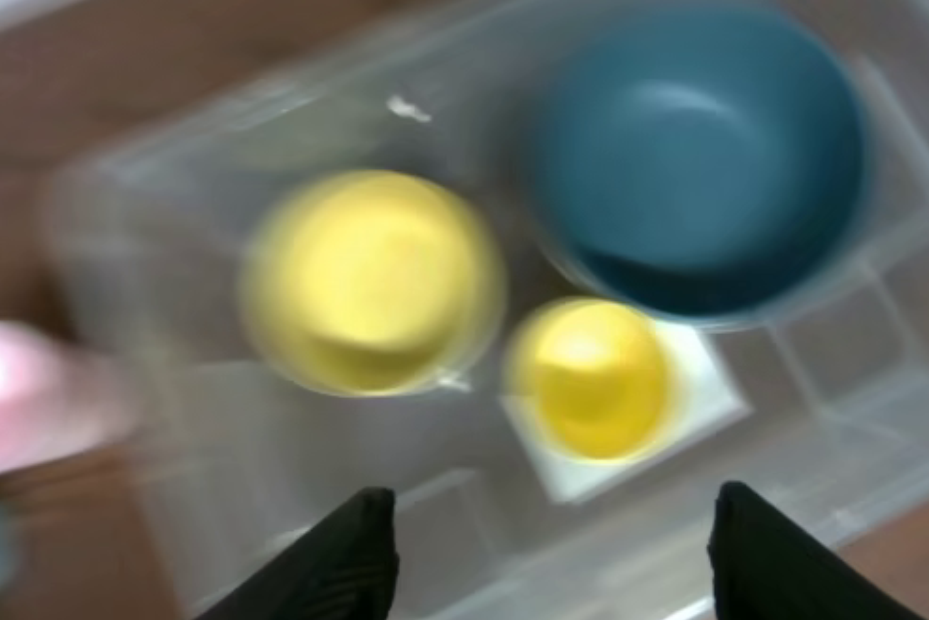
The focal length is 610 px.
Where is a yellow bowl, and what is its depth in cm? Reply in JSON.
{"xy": [592, 370], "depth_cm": 28.9}
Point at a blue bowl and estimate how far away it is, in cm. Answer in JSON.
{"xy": [700, 155], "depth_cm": 35.2}
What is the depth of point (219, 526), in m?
0.361
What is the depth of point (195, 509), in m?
0.363
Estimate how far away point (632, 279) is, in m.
0.335
